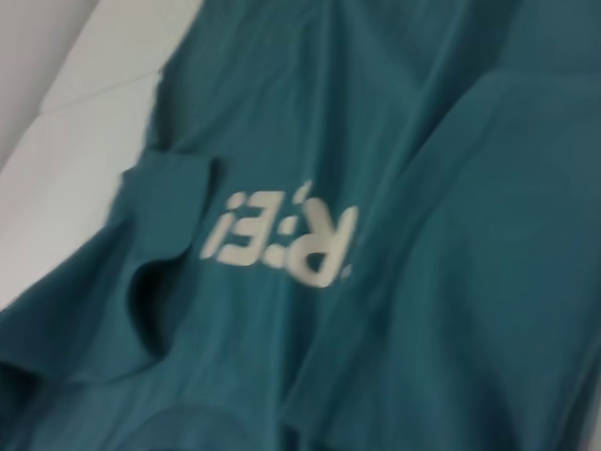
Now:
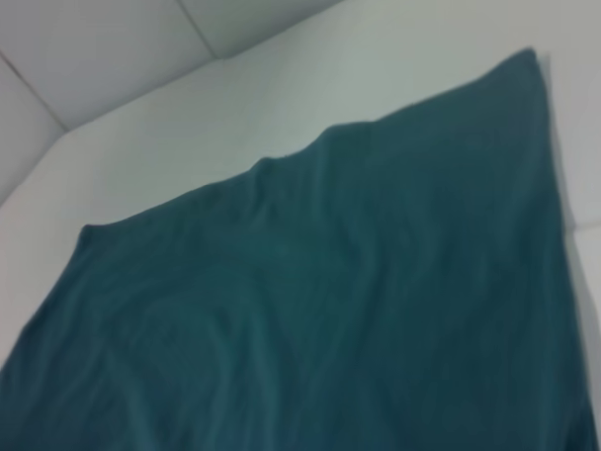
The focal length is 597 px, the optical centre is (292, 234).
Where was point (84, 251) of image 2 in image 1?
out of view
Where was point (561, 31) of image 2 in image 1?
out of view
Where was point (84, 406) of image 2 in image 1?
[284, 84]
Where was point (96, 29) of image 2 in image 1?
out of view
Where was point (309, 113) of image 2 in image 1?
out of view
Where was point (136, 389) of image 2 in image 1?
[342, 58]
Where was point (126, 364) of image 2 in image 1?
[324, 38]
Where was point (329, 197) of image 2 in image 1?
out of view
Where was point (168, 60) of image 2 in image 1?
out of view
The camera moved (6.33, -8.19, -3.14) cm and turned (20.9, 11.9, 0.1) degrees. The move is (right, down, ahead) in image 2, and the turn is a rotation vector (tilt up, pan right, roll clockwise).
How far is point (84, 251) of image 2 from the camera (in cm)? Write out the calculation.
Same point in image 1: out of view, so can't triangulate
Estimated depth ≈ 69.0 cm
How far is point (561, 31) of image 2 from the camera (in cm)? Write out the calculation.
Same point in image 1: out of view, so can't triangulate
Estimated depth ≈ 50.7 cm
